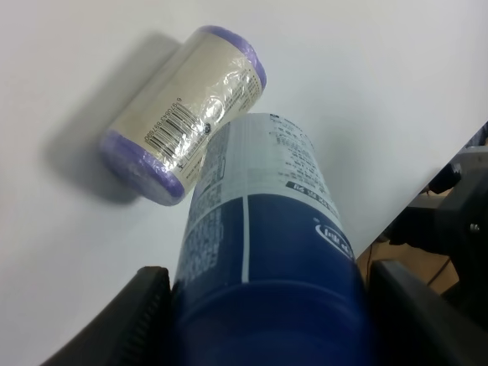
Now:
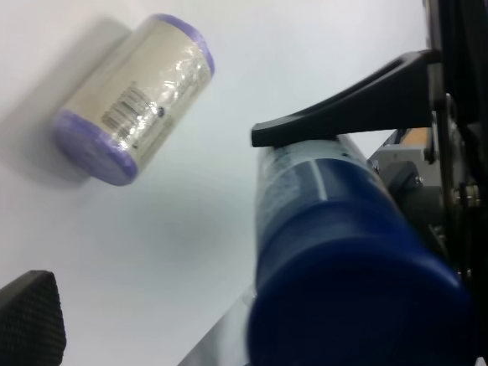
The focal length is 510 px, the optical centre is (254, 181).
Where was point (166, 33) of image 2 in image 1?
[213, 45]
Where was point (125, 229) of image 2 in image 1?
[177, 248]
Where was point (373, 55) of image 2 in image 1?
[449, 54]
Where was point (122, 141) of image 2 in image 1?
[166, 161]
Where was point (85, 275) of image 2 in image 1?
hidden
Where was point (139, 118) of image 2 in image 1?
[184, 136]
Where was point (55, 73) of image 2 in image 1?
[104, 92]
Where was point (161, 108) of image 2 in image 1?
[207, 124]
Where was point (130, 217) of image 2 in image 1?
[182, 236]
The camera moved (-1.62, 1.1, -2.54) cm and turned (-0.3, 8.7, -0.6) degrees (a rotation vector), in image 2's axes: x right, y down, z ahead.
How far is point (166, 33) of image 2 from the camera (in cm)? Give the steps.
Match in image 1: (213, 45)
Lens distortion: small
Without the rotation = (213, 45) rotated by (0.3, -8.7, 0.6) degrees = (135, 38)
Parallax in x = 135 - 166 = -31 px
Pixels from centre = 135 - 254 = -119 px
Depth = (focal length * move right - pixels from centre * move ahead) / parallax = (510 * (-1.62) - (-119) * (-2.54)) / (-31) = (-826.2 - 302.26) / (-31) = -1128.46 / (-31) = 36.4 cm
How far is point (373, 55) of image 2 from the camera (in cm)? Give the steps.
Match in image 1: (449, 54)
Lens distortion: small
Without the rotation = (449, 54) rotated by (0.3, -8.7, 0.6) degrees = (366, 58)
Parallax in x = 366 - 373 = -7 px, too small to triangulate
Depth by eye ≈ 65.0 cm
